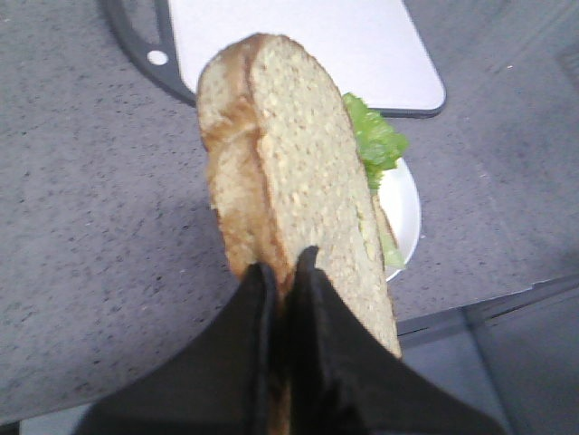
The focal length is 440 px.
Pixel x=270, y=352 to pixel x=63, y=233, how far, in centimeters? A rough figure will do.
Approx. 23 cm.
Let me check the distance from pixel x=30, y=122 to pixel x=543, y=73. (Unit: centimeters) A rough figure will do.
Approx. 65 cm.
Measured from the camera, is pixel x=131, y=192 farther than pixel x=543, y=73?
No.
